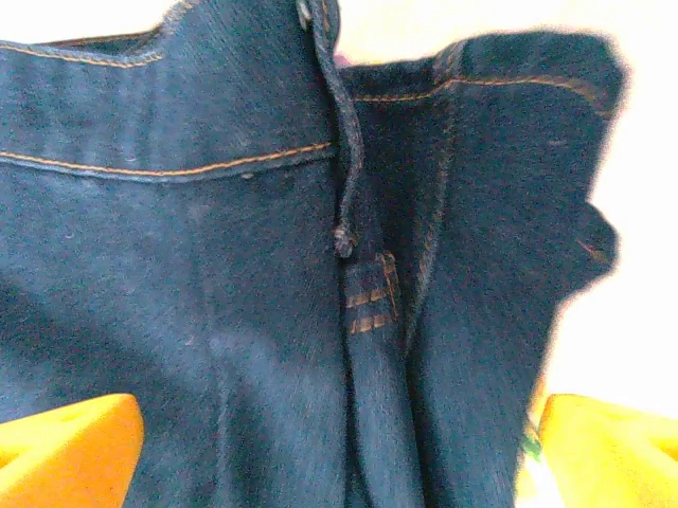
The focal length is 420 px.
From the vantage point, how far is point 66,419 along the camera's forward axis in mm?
77

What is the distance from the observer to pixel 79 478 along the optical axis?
0.073 m

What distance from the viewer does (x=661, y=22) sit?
0.170 m

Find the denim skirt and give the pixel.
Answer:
(213, 297)

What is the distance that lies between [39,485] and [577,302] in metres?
0.188

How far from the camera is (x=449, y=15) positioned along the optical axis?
187mm

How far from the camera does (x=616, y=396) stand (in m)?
0.175

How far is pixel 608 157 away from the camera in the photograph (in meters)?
0.174

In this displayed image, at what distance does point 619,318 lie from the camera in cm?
17.5

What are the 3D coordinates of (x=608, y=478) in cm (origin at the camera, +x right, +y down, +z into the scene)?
(4.7, 3.9, 7.2)

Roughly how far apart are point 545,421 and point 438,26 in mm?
171

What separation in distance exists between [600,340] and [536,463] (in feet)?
0.197

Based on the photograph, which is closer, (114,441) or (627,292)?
(114,441)

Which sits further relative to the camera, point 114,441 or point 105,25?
point 105,25

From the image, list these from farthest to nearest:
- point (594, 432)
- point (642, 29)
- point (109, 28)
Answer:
1. point (109, 28)
2. point (642, 29)
3. point (594, 432)

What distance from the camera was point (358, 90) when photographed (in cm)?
18.2

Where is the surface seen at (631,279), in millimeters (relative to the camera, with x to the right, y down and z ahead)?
(123, 9, 173)

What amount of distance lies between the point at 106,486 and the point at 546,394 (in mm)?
167
